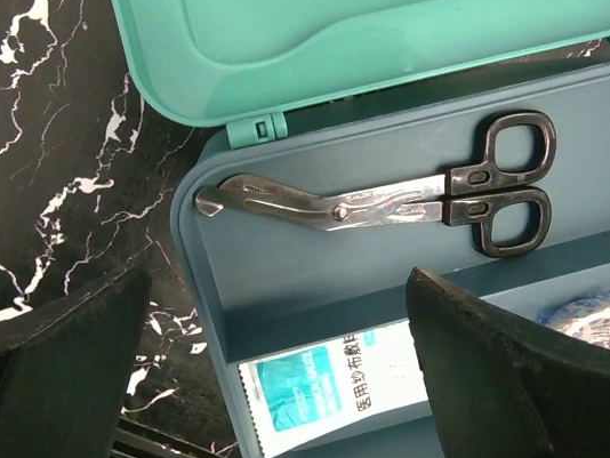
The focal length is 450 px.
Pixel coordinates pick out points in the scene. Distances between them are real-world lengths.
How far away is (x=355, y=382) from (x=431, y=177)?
96 mm

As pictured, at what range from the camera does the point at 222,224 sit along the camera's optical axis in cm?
17.5

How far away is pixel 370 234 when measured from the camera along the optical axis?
7.41 inches

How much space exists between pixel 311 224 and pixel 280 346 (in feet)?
0.166

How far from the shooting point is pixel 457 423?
10.8cm

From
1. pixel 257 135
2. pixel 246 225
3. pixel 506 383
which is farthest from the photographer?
pixel 246 225

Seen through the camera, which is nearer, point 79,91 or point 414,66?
point 414,66

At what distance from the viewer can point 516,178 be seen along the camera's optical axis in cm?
18.4

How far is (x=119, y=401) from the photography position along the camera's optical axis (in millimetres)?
123

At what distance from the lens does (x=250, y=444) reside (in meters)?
0.190

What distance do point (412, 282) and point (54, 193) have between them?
8.60 inches

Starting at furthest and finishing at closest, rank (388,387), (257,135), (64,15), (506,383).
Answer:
(64,15) > (388,387) > (257,135) > (506,383)

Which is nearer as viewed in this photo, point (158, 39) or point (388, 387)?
point (158, 39)

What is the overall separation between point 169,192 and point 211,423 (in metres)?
0.175

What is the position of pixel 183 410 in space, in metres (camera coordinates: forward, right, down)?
(0.320, -0.088, 0.130)

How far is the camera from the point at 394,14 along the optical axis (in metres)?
0.162

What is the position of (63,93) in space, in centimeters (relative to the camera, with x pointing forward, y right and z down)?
(24.1, -13.6, -7.6)

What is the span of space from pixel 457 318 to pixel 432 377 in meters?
0.027

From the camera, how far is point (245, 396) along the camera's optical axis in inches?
7.55

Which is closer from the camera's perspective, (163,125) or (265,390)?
(265,390)

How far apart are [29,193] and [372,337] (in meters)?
0.212

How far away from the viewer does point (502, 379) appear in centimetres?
8.6

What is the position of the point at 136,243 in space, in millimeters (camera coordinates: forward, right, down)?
(275, -105, 9)
